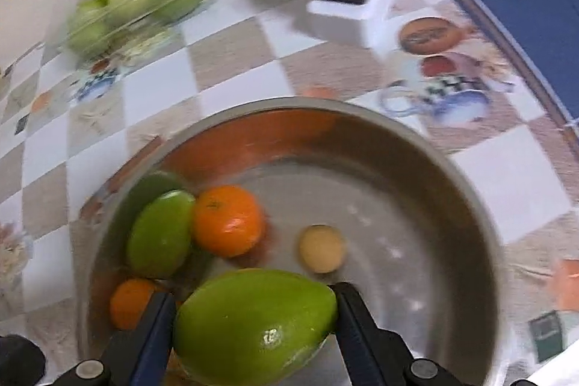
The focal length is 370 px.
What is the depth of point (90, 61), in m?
0.343
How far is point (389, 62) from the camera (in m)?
0.226
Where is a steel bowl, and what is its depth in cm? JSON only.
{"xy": [422, 262], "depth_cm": 17.6}
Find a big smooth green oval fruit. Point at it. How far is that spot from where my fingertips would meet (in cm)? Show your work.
Where the fingertips would meet: at (255, 306), depth ~ 12.9 cm
Big smooth green oval fruit: at (248, 327), depth ~ 9.9 cm
Forward = object depth - fingertip depth = 9.9 - 12.9 = -3.0 cm
Right of the fingertips ~ -0.2 cm
Down from the fingertips ~ -0.2 cm
Distance = sqrt(forward**2 + right**2 + down**2) = sqrt((-3.0)**2 + (-0.2)**2 + (-0.2)**2) = 3.0 cm
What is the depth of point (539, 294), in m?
0.147
